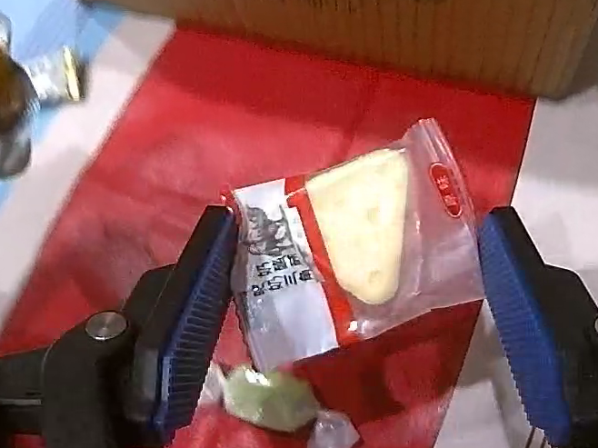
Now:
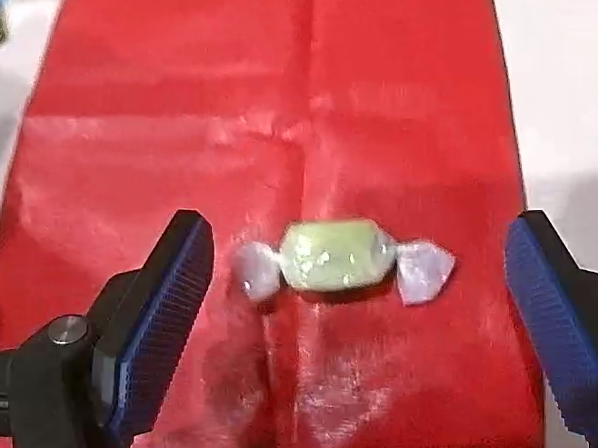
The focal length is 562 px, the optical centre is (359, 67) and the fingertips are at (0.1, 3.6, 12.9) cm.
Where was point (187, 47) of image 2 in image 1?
[225, 171]
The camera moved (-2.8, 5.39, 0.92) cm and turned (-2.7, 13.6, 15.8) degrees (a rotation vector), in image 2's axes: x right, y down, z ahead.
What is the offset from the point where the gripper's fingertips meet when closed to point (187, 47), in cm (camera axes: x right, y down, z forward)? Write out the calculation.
Match in image 1: (225, 171)
Lens distortion: small
With the camera's turn undone = (225, 171) rotated by (2.7, -13.6, -15.8) degrees = (110, 206)
Parallax in y = 206 - 47 = 159 px
Pixels from centre = 206 - 67 = 139 px
Depth = (focal length × move down - pixels from centre × move ahead) / parallax = (562 × 5.39 - 139 × 0.92) / 159 = (3029.18 - 127.88) / 159 = 2901.3 / 159 = 18.2 cm
Right of the camera ≈ -5.8 cm
Down from the camera ≈ -0.6 cm
From the fingertips = (right, down, depth) - fingertips = (-5.8, -0.6, 18.2) - (0.1, 3.6, 12.9) = (-5.9, -4.2, 5.3) cm
Between the fingers? no
